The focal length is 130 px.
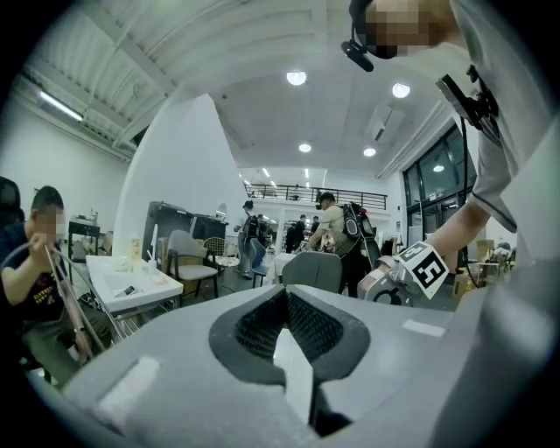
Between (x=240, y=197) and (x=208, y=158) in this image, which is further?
(x=240, y=197)

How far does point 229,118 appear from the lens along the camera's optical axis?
4777 millimetres

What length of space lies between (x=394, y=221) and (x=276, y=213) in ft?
18.609

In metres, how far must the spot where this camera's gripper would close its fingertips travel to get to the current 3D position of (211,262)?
1.577

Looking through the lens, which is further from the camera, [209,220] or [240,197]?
[240,197]

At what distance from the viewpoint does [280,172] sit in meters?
7.577

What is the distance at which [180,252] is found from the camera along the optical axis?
113.4cm

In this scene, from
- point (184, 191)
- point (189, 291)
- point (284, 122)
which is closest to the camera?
point (189, 291)

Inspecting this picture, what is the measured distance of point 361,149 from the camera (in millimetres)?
5365

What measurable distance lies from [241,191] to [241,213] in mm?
759

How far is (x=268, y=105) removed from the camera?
4.106 m

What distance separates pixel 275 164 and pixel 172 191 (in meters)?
5.874

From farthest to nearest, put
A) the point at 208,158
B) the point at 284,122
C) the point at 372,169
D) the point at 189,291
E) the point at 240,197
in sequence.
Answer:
the point at 372,169 > the point at 284,122 > the point at 240,197 > the point at 208,158 > the point at 189,291

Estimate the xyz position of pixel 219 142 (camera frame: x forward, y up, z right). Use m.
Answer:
(2.718, 1.838, -1.501)

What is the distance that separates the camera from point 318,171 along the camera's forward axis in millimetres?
7003

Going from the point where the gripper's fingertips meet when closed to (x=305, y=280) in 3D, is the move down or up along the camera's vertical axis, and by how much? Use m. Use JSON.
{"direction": "down", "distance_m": 0.467}

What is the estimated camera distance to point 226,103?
13.093ft

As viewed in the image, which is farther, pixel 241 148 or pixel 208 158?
pixel 241 148

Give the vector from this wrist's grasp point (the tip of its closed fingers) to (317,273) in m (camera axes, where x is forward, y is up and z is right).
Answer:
(0.919, -0.399, 0.283)

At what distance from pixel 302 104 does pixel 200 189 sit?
460.8 cm

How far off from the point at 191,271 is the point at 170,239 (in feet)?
1.262

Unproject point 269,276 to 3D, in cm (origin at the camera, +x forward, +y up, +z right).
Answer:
(141.4, -65.5, -14.7)

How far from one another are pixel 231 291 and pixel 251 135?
260.34 inches

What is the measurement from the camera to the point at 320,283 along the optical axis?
1.007 meters

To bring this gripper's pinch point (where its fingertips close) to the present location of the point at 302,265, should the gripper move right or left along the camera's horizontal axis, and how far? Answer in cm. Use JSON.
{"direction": "right", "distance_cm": 16.0}

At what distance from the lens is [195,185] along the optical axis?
2205 millimetres

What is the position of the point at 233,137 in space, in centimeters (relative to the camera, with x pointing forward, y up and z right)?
(601.9, 424.0, -254.8)
